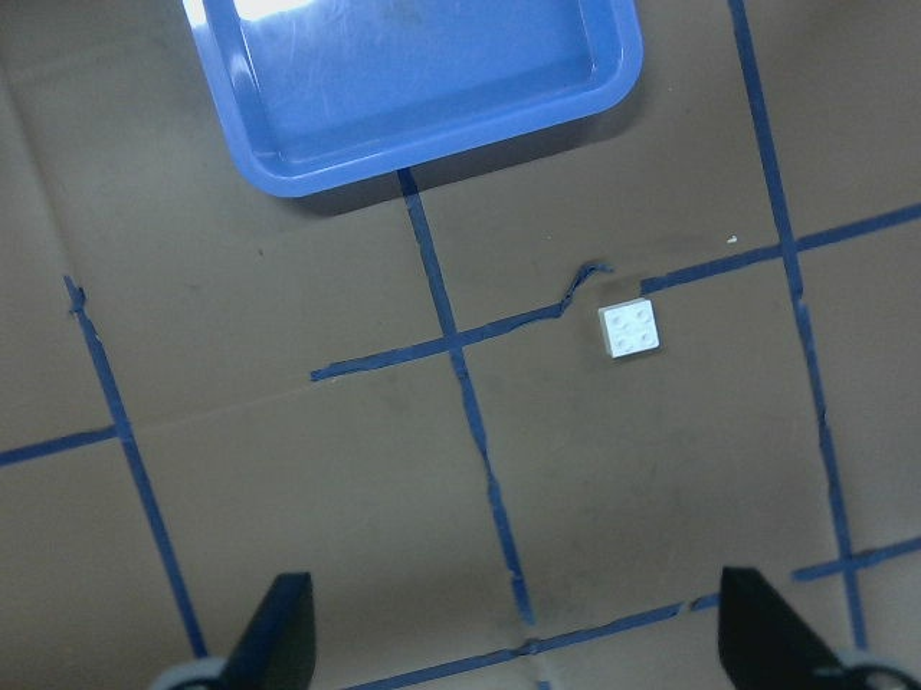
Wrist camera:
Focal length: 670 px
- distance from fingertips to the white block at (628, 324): 31cm.
